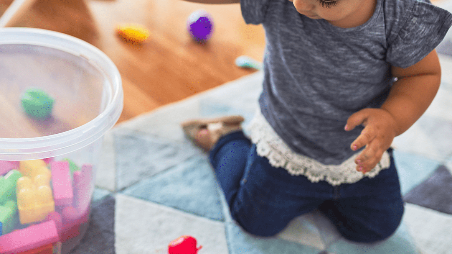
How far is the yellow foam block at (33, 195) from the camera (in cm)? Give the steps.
Edge pixels: (30, 160), (38, 221)
Real span: about 7.8 cm
Apparent span = sqrt((38 - 30)^2 + (221 - 160)^2) = 62 px
Focal length: about 470 px
Depth = focal length * real span / apparent span = 470 * 7.8 / 62 = 59.1 cm
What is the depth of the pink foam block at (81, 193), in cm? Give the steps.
Edge pixels: (83, 164), (82, 214)
Real span: about 6.7 cm
Apparent span = sqrt((83 - 82)^2 + (214 - 164)^2) = 50 px
Depth = focal length * real span / apparent span = 470 * 6.7 / 50 = 63.0 cm
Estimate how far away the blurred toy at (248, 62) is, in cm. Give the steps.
Edge pixels: (235, 60), (262, 64)
Real span: about 6.3 cm
Apparent span = sqrt((262 - 235)^2 + (64 - 60)^2) = 27 px
Depth = focal length * real span / apparent span = 470 * 6.3 / 27 = 109.7 cm
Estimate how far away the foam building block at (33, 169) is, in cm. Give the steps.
Edge pixels: (19, 170), (47, 168)
Real span: about 3.7 cm
Apparent span = sqrt((47 - 19)^2 + (170 - 168)^2) = 28 px
Depth = focal length * real span / apparent span = 470 * 3.7 / 28 = 62.1 cm
